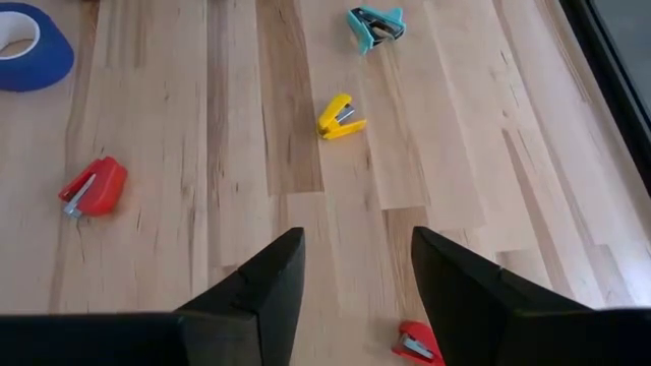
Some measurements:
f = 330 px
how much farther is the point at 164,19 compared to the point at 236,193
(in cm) 4.1
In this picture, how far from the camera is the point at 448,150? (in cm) 29.6
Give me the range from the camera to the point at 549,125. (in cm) 32.8
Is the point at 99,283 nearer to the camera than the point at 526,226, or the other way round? point at 99,283
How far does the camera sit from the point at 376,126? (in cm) 29.2
